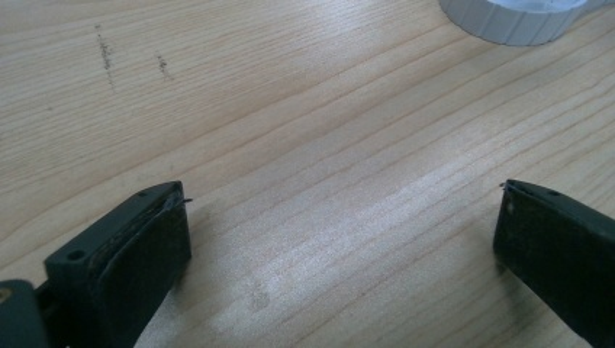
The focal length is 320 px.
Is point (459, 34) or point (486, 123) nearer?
point (486, 123)

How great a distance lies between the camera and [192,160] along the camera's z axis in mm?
110

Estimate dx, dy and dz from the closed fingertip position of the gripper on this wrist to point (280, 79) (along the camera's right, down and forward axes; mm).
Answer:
(-20, -46, 13)

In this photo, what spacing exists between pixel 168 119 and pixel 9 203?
5.7 centimetres

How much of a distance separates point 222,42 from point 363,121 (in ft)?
0.233

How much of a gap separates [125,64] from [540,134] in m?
0.165

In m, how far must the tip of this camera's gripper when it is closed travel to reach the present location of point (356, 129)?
0.025

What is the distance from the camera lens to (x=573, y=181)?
10.5 cm

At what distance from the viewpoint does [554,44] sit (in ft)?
0.439

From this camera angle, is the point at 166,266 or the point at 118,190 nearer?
the point at 166,266

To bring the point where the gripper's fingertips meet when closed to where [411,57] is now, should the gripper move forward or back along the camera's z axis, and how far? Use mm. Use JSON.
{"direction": "forward", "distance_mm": 18}

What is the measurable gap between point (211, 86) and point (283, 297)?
85mm

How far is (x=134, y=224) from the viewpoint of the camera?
0.208ft

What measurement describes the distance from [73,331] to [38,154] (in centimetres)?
8.7

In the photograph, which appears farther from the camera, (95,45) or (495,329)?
(95,45)

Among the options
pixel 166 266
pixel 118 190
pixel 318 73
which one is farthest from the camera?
pixel 318 73

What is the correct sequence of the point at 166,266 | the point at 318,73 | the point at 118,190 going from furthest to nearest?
the point at 318,73 > the point at 118,190 > the point at 166,266

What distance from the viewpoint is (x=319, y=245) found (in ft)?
0.317

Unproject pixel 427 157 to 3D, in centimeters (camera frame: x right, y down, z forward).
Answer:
(4.2, -0.6, 11.0)

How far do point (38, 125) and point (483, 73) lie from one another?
0.571 feet

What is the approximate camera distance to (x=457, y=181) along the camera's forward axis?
0.347 ft

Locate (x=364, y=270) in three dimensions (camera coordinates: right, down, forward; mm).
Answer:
(17, 28, 93)

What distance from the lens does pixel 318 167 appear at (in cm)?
10.9

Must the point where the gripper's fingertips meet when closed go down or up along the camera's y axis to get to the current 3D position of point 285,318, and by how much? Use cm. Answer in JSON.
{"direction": "down", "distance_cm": 3.3}

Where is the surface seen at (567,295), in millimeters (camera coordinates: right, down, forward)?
(56, 26, 67)

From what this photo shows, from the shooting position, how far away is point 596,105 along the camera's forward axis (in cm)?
11.9

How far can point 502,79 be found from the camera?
0.126 m
